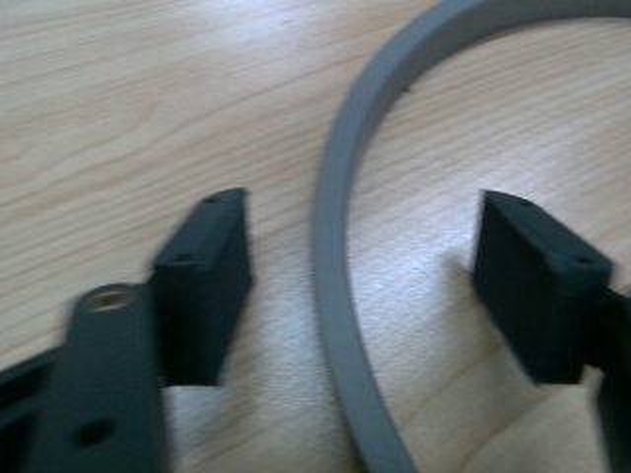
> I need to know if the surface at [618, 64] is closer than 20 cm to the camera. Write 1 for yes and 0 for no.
1
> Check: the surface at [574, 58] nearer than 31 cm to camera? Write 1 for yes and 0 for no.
1
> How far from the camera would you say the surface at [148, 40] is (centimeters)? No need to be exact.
15 cm
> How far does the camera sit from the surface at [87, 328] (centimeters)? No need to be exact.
6 cm
